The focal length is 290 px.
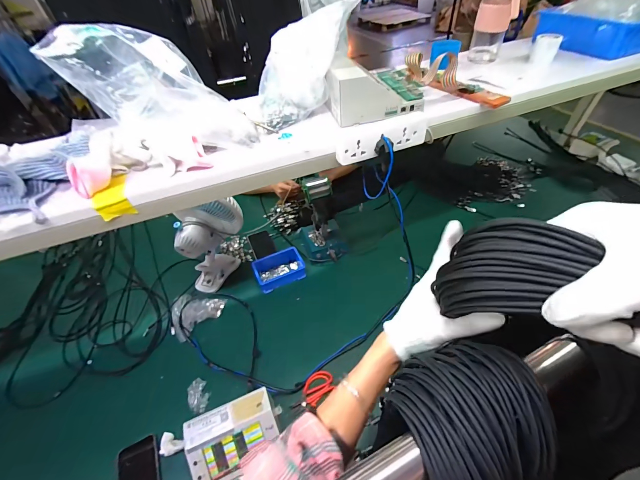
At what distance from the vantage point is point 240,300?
2.807ft

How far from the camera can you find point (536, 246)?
19.1 centimetres

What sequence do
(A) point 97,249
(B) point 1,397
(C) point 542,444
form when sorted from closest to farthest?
(C) point 542,444 < (B) point 1,397 < (A) point 97,249

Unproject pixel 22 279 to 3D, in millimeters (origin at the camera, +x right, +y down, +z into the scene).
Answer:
(-1027, 135, 991)

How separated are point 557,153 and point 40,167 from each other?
168.5 centimetres

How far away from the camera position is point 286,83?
20.78 inches

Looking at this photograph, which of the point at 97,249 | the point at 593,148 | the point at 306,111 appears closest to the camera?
the point at 306,111

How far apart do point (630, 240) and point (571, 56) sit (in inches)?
31.19

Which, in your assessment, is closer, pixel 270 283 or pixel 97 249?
pixel 270 283

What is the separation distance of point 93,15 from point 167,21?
0.845ft

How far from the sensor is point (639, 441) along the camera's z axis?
0.775 feet

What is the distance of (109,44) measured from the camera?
0.475 meters

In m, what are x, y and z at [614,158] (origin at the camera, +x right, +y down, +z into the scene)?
(1.164, -0.320, 1.133)

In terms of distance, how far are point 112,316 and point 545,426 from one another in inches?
40.34

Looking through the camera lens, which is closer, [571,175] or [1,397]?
[1,397]

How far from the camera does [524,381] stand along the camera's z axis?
227 millimetres

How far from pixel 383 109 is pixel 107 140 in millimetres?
453

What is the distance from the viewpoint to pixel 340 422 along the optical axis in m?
0.317

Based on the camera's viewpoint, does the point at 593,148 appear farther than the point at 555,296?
Yes

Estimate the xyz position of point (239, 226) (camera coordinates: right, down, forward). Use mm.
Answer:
(-231, -40, 826)

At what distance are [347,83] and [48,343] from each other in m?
1.039

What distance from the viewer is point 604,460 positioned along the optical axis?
0.869 feet

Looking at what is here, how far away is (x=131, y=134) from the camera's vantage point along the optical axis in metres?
0.451
